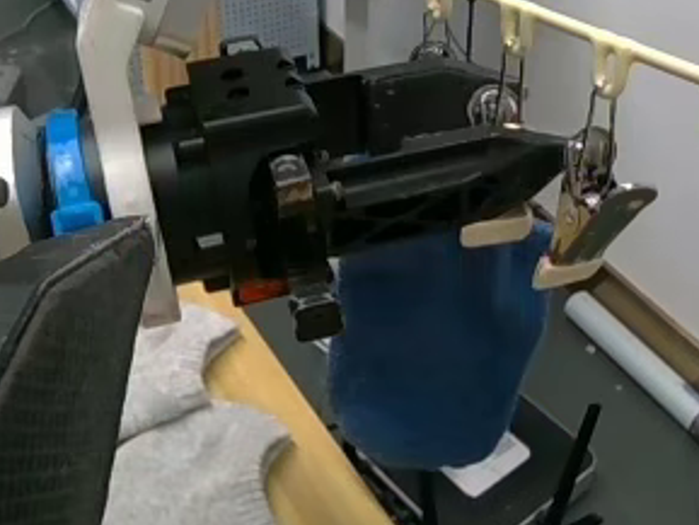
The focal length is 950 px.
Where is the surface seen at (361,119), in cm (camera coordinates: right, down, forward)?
(0.3, -3.9, 25.8)

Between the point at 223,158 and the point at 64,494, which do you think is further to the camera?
the point at 223,158

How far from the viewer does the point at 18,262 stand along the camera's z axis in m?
0.088

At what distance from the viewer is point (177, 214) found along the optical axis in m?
0.221

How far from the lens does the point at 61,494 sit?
82 millimetres

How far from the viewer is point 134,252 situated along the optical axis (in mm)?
103

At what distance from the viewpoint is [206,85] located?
226 millimetres

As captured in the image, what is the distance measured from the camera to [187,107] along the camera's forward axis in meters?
0.227

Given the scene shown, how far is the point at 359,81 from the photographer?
25.5 centimetres

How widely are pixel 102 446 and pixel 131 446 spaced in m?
0.352

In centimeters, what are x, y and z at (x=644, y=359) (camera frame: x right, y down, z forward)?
(39.9, 12.9, 128.3)

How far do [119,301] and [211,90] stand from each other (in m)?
0.135

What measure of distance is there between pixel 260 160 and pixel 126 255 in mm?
122

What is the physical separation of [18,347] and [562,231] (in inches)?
7.82

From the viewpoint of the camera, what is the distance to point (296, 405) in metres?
0.458

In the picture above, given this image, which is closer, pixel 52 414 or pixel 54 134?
pixel 52 414

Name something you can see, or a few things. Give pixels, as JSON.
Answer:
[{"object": "blue sock", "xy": [424, 325]}]
